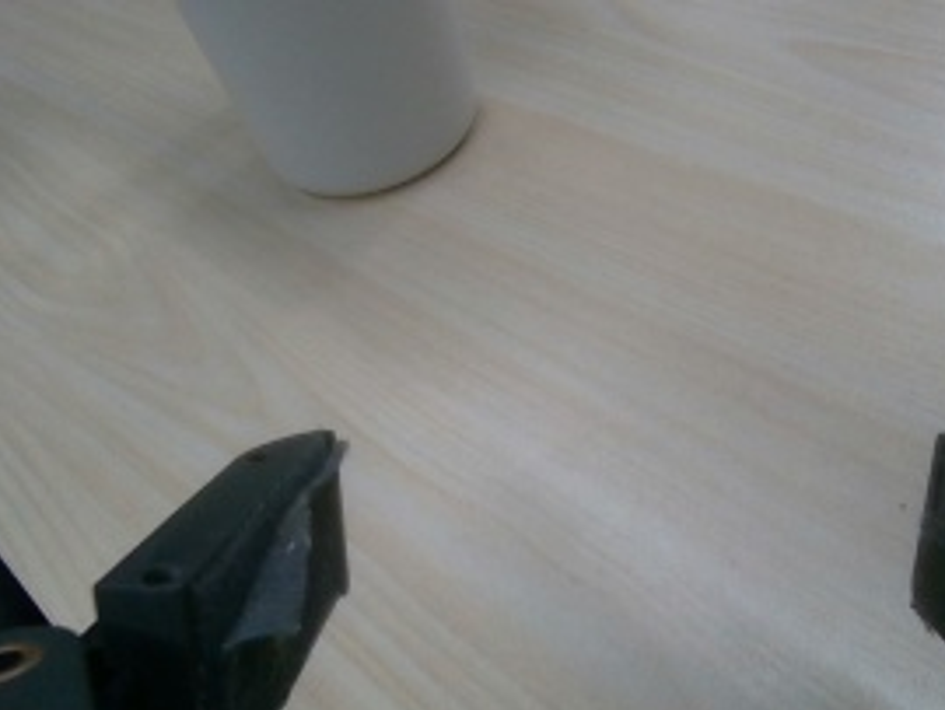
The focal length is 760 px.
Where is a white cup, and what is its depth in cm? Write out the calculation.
Pixel: (344, 78)
Edge pixels: (232, 97), (474, 97)
Span in pixels = 474 - 232 = 242 px
Real span ~ 6.8 cm
Distance = focal length * real span / span in pixels = 760 * 6.8 / 242 = 21.4 cm
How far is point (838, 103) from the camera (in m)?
0.222
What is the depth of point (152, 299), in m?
0.224
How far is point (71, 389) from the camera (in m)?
0.207
